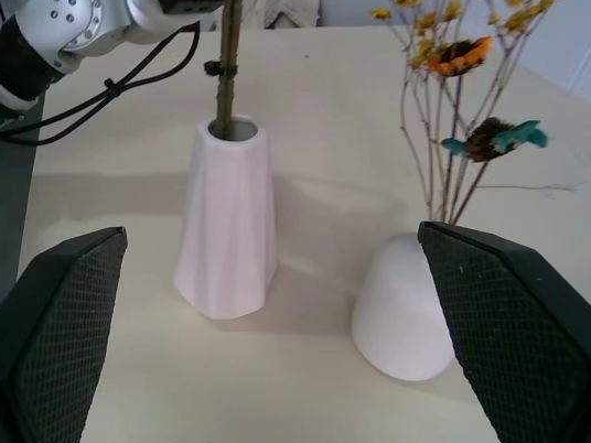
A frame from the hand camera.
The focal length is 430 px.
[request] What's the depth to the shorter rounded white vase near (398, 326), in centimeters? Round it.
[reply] 29 cm
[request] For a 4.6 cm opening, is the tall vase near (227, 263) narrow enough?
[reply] no
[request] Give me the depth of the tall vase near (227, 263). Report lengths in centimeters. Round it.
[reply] 30 cm
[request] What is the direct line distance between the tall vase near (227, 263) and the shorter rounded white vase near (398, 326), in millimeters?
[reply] 124 mm
